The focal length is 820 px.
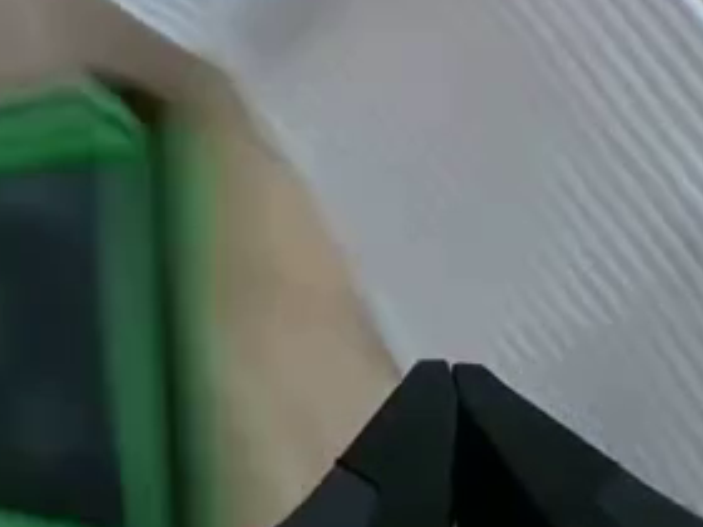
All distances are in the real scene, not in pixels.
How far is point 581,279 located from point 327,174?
0.054m

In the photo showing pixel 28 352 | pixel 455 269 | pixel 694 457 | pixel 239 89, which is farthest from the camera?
pixel 28 352

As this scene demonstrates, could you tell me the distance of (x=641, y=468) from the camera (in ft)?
0.433

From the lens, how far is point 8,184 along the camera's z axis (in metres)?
0.203

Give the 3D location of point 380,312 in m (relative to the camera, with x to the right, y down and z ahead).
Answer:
(0.006, 0.009, 0.157)

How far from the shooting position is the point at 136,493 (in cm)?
18.2

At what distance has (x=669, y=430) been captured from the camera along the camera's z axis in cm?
12.9

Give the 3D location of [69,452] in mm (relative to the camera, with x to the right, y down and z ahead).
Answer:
(-67, 45, 196)

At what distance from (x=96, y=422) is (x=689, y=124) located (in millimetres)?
142

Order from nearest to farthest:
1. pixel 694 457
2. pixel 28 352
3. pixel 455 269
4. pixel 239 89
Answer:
1. pixel 694 457
2. pixel 455 269
3. pixel 239 89
4. pixel 28 352

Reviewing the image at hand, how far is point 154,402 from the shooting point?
0.178 meters

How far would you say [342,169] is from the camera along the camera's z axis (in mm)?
160

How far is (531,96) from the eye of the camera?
0.139m

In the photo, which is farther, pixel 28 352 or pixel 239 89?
pixel 28 352

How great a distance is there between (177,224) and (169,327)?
0.022m

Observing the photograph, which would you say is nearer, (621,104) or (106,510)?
(621,104)

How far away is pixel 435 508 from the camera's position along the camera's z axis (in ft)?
0.221

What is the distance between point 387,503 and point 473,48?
97mm

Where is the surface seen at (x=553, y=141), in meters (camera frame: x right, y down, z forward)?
(0.034, -0.021, 0.137)

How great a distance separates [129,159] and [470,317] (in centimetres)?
8.0

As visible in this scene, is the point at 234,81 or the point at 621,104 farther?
the point at 234,81

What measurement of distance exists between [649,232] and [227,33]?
0.097 meters

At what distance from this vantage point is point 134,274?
0.180 m
